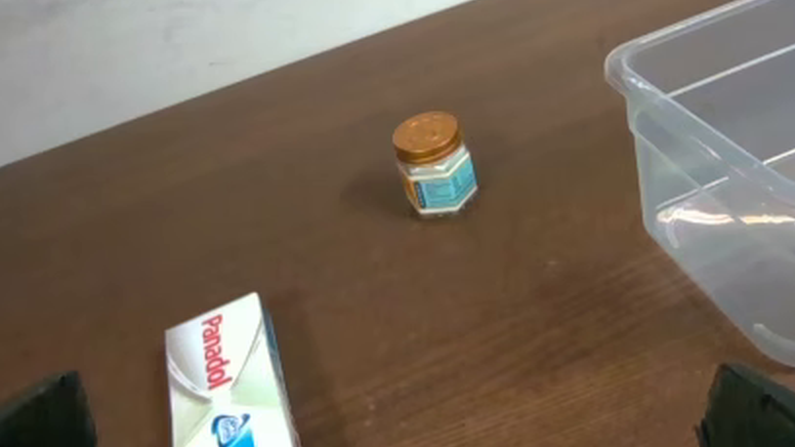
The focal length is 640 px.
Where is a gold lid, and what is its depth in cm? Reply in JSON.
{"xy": [426, 133], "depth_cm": 37.1}
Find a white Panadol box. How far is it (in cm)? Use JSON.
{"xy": [241, 422], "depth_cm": 26.5}
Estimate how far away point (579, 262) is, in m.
0.325
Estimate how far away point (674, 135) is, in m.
0.255
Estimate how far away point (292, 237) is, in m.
0.402
